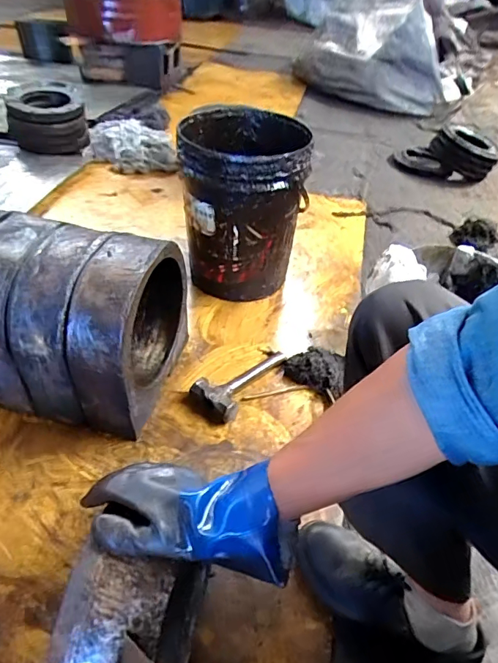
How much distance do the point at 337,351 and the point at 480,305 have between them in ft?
2.268

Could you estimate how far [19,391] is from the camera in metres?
0.823

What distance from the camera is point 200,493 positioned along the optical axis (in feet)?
1.470

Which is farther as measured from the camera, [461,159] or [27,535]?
[461,159]

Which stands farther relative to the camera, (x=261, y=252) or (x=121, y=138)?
(x=121, y=138)

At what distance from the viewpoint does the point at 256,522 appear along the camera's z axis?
416 millimetres

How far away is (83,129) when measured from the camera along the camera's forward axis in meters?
1.692

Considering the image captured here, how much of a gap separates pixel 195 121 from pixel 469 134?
1.265 meters

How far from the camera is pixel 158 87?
234.0 cm

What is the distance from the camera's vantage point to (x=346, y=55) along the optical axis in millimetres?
2371

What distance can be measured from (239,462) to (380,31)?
2517 millimetres

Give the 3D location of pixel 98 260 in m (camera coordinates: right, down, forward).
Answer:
(-0.240, -0.113, 0.721)

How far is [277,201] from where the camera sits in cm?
96.7

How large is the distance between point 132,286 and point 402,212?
1.170m

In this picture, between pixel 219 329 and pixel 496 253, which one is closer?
pixel 219 329

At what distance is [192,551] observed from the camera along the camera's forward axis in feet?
1.430

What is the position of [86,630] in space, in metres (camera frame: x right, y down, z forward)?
(-0.148, 0.273, 0.413)

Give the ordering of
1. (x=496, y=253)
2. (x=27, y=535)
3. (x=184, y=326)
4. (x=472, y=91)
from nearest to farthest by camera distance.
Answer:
1. (x=27, y=535)
2. (x=184, y=326)
3. (x=496, y=253)
4. (x=472, y=91)

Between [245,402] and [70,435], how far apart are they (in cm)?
33.7

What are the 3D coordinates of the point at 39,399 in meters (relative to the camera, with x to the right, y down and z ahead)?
(-0.387, 0.126, 0.835)

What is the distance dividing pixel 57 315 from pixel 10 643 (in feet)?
1.475

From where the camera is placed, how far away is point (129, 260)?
72.4 centimetres

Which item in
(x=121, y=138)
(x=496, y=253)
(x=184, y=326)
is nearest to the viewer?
(x=184, y=326)
